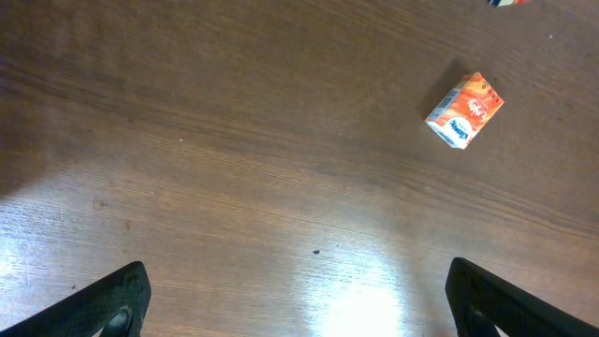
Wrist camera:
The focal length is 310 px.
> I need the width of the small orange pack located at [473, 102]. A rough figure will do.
55 mm
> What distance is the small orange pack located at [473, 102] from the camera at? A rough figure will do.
345 mm
